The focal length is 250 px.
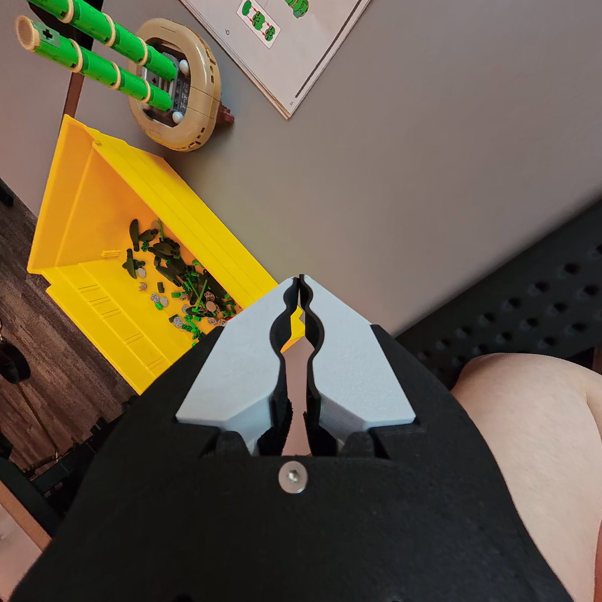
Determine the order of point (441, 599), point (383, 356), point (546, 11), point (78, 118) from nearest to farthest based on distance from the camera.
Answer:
1. point (441, 599)
2. point (383, 356)
3. point (546, 11)
4. point (78, 118)

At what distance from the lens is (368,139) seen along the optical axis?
0.239 meters

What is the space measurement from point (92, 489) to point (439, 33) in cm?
32.9

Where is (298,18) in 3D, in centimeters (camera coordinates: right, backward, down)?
(-0.2, -22.7, -25.4)

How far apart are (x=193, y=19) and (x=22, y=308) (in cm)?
267.1

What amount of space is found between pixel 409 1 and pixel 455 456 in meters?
0.312

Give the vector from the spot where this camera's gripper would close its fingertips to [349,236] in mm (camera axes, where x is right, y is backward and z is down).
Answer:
(52, -119, -55)

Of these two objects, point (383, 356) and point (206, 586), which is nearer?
point (206, 586)

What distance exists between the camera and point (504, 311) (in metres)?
0.223

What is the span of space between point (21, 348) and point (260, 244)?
3028 mm

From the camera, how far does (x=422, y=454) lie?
0.187ft

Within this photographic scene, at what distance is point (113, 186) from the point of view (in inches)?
11.97

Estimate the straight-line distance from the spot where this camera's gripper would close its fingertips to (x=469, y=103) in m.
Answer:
0.209

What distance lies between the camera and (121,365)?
32.2 centimetres

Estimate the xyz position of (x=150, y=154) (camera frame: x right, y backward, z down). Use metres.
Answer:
(-0.177, -0.297, -0.172)

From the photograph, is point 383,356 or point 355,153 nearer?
point 383,356

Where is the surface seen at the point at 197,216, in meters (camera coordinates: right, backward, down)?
(-0.114, -0.278, -0.093)

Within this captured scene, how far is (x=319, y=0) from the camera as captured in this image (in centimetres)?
21.8

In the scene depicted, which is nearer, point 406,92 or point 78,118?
point 406,92

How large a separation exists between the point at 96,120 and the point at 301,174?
11.87 inches

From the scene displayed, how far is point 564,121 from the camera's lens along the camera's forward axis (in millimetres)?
191

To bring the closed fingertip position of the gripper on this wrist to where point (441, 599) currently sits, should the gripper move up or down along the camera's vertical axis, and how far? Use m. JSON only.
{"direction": "down", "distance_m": 0.058}

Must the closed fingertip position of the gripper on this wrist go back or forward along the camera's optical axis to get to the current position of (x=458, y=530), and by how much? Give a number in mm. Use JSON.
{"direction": "back", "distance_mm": 110}

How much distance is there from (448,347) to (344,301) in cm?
11.4

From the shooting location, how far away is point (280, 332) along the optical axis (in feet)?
0.331

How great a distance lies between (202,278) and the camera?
0.347 meters

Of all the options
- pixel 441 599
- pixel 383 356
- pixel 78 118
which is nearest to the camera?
pixel 441 599
